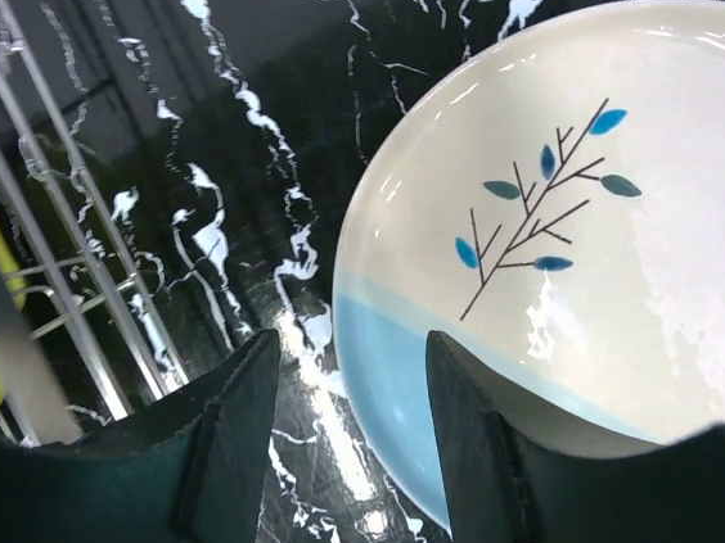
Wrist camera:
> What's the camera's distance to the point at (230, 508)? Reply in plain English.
The depth at the point at (230, 508) is 93 mm.
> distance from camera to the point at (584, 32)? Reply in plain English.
The point at (584, 32) is at a depth of 171 mm.
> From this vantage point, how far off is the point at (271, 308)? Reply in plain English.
Relative to the camera, the point at (271, 308) sits at a depth of 225 mm.
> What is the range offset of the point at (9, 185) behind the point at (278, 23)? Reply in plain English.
The additional distance from the camera to the point at (9, 185), beyond the point at (278, 23), is 34 mm.
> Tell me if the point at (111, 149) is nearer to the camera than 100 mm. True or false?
False
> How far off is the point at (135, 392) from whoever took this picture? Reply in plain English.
The point at (135, 392) lies at roughly 243 mm from the camera.
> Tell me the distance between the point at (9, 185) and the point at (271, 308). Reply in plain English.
The straight-line distance between the point at (9, 185) and the point at (271, 308) is 148 mm.
